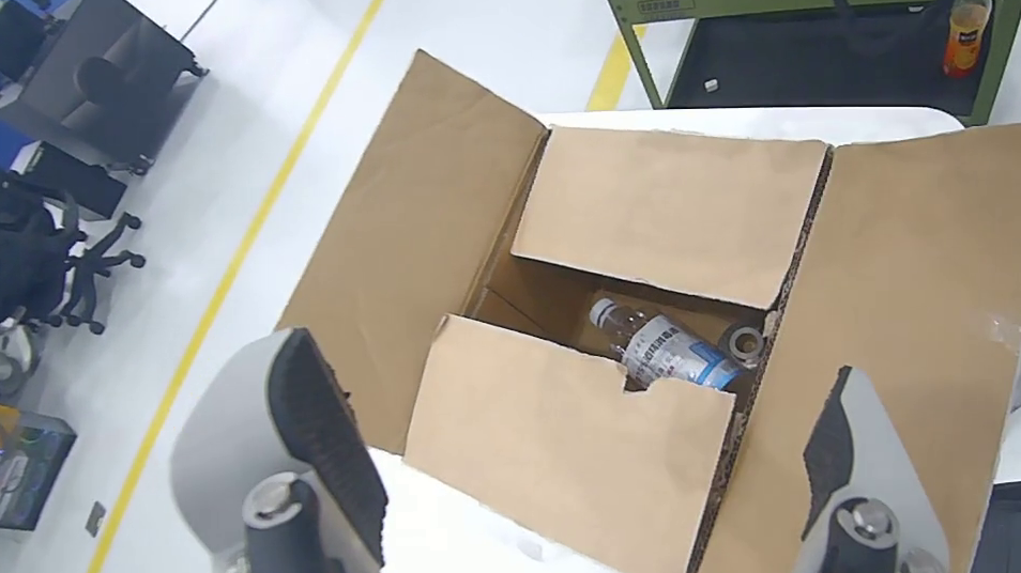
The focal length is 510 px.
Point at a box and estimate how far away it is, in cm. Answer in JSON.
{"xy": [470, 245], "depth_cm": 42.4}
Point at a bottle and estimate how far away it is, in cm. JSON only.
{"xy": [651, 346], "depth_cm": 44.1}
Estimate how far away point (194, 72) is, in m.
2.939
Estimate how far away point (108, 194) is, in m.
2.770
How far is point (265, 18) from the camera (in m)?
2.874
